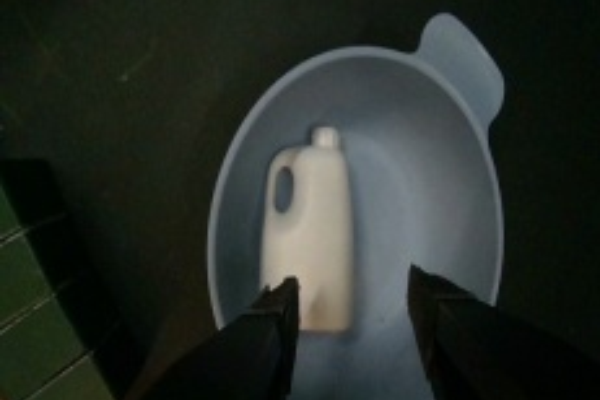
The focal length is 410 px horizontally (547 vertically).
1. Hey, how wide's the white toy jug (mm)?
40
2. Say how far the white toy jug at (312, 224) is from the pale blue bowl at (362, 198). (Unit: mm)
36
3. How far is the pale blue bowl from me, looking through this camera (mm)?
206
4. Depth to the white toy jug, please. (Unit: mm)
180
